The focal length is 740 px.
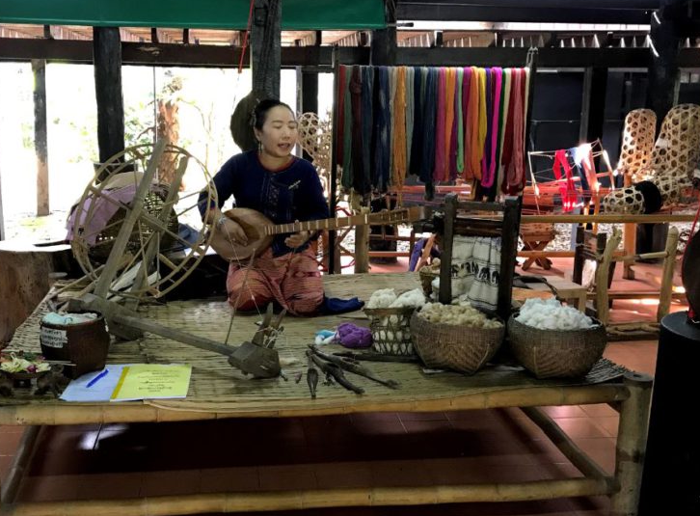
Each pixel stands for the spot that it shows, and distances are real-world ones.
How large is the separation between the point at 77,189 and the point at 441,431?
6.91 metres

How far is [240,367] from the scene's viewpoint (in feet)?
10.1

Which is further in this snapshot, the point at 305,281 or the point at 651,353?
the point at 651,353

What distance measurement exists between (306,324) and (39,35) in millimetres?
5959

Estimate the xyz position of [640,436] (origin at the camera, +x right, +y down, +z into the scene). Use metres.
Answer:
(1.17, 0.72, 3.09)

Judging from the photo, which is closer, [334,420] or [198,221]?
[334,420]

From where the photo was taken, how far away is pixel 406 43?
38.5 ft

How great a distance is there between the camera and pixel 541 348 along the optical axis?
304 cm

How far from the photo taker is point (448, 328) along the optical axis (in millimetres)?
3106

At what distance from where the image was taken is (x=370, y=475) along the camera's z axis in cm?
370

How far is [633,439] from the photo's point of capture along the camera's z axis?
3.09 metres

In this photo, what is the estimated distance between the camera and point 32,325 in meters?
3.68

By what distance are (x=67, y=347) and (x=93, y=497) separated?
91cm

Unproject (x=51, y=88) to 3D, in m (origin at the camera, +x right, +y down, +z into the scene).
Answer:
(-3.59, -2.05, 8.61)

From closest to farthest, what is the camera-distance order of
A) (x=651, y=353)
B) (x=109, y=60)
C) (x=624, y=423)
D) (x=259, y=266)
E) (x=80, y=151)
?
(x=624, y=423) < (x=259, y=266) < (x=651, y=353) < (x=109, y=60) < (x=80, y=151)

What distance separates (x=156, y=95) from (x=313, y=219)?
14.7ft

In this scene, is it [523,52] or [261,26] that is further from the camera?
[523,52]

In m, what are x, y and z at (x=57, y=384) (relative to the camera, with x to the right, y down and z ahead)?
(-1.15, 0.50, 2.82)

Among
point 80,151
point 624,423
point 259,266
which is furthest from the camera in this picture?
point 80,151

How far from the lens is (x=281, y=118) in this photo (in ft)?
13.3

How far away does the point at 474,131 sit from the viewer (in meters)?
5.64

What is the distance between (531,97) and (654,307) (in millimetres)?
2444

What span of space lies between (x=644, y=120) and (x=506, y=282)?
5.35 m
